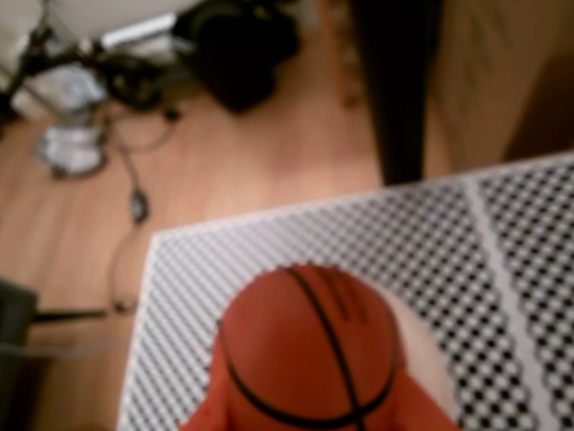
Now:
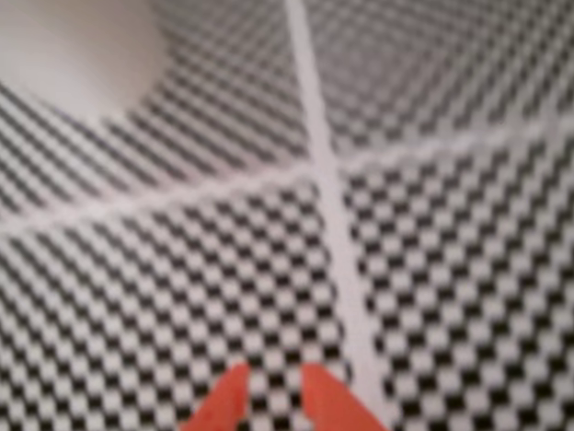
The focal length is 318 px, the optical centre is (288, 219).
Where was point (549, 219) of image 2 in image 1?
out of view
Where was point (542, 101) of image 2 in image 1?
out of view
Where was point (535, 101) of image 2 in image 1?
out of view
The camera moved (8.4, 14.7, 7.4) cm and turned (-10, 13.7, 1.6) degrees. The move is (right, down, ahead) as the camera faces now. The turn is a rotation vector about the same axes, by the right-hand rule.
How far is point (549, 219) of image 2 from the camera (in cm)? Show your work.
Match in image 1: out of view, so can't triangulate
Estimated depth ≈ 10.4 cm
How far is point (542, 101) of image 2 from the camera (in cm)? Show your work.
Match in image 1: out of view, so can't triangulate
Estimated depth ≈ 11.7 cm
